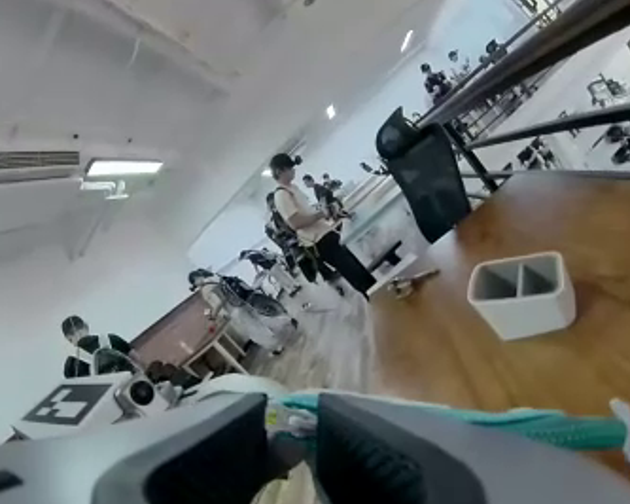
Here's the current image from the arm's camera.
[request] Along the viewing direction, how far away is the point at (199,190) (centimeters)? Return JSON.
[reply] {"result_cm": 440.5}
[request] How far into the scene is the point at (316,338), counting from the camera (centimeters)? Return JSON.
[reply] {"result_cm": 313.4}
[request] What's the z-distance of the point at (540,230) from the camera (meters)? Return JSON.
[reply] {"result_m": 0.494}
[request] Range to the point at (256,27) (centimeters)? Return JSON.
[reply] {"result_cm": 335.4}
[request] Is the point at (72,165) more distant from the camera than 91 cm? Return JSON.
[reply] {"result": true}
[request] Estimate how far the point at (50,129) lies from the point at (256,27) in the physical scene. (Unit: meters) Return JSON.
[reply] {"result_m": 3.017}
